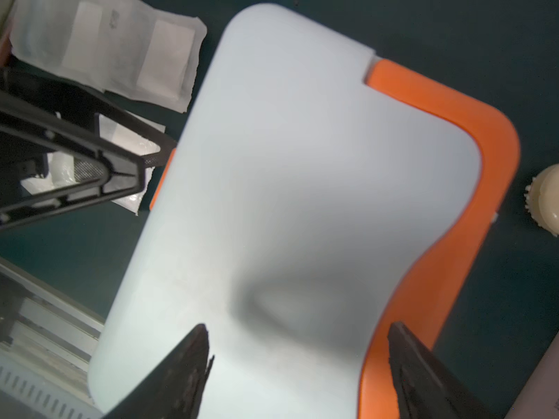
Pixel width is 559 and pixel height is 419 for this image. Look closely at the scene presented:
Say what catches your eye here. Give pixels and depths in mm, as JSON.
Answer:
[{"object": "orange handle", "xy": [500, 143], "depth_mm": 98}, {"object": "blue lid", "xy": [316, 181], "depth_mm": 110}]

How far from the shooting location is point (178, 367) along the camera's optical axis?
0.08 m

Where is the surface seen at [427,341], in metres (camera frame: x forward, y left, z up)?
(0.104, -0.067, -0.056)

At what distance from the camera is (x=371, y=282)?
0.11 m

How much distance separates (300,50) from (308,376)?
5.67 inches

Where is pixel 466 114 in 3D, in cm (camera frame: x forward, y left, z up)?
(10.0, -8.5, 4.0)

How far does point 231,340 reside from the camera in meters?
0.12

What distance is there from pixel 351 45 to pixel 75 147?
0.13 m

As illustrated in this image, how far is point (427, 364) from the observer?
0.07m

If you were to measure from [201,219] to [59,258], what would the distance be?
0.30 m

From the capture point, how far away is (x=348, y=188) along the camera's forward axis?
0.11m

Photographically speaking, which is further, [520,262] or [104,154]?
[520,262]

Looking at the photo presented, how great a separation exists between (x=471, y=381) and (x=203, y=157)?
34.7cm

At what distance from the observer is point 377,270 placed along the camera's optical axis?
0.11 meters

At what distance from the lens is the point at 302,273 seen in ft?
0.36

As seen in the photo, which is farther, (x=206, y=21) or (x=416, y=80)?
(x=206, y=21)

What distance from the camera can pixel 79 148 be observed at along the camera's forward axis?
108mm
